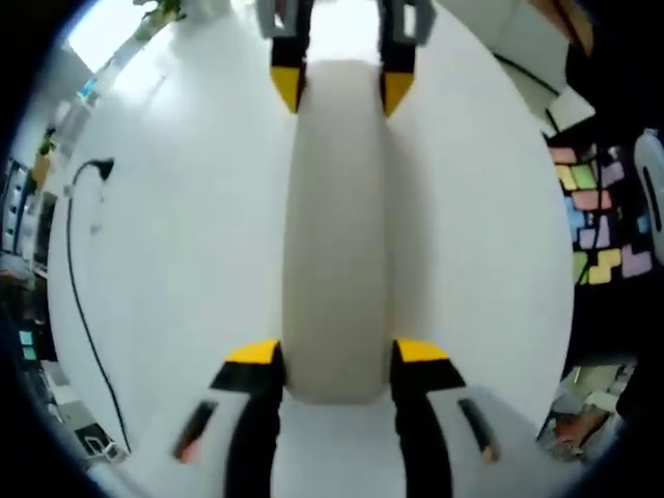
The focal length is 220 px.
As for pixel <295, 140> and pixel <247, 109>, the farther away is pixel <247, 109>.
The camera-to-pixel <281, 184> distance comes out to 14.1 centimetres.
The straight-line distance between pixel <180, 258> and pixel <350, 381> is 14.8 centimetres.
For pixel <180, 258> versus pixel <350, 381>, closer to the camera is pixel <350, 381>.
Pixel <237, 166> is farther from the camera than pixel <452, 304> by 2.3 centimetres.
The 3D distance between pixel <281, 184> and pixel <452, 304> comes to 13.9 centimetres.
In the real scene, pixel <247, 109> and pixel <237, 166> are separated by 6.4 centimetres, point to point.
